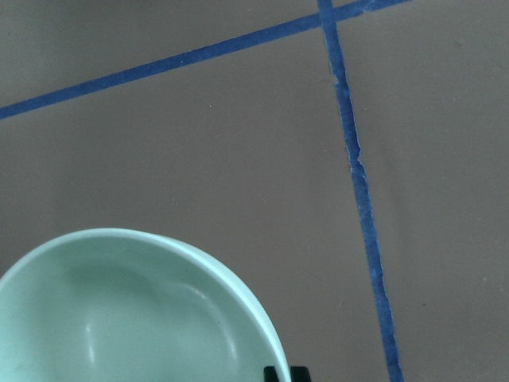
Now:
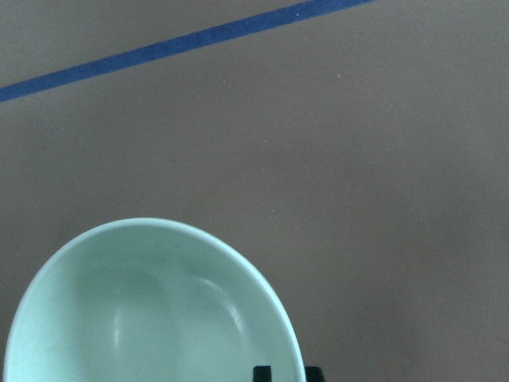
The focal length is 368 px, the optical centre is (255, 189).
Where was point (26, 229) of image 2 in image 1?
[8, 218]
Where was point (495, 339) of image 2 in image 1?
[308, 275]
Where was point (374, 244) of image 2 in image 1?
[236, 219]
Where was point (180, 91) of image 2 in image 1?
[105, 117]
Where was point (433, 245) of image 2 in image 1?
[271, 218]
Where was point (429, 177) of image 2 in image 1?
[267, 175]
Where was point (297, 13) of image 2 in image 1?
[181, 61]
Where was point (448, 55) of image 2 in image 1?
[277, 92]
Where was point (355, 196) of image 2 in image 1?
[224, 188]
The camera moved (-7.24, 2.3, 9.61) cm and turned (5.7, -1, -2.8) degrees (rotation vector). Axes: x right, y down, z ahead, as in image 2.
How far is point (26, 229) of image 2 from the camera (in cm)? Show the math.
Same point in image 1: (8, 218)
Lens distortion: small
Corrected for the turn = (8, 218) rotated by (-5.7, 1, 2.8) degrees = (13, 243)
Disparity in y = 243 − 229 = 14 px
Pixels from centre = 243 − 189 = 54 px
Depth = (focal length × move down − pixels from centre × move ahead) ÷ disparity = (368 × 2.3 − 54 × 9.61) ÷ 14 = (846.4 − 518.94) ÷ 14 = 327.46 ÷ 14 = 23.4 cm
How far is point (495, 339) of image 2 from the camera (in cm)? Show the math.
Same point in image 1: (308, 275)
Lens distortion: small
Corrected for the turn = (308, 275) rotated by (-5.7, 1, 2.8) degrees = (311, 318)
Disparity in x = 311 − 495 = -184 px
Pixels from centre = 311 − 255 = 56 px
Depth = (focal length × move right − pixels from centre × move ahead) ÷ disparity = (368 × (-7.24) − 56 × 9.61) ÷ (-184) = (-2664.32 − 538.16) ÷ (-184) = -3202.48 ÷ (-184) = 17.4 cm
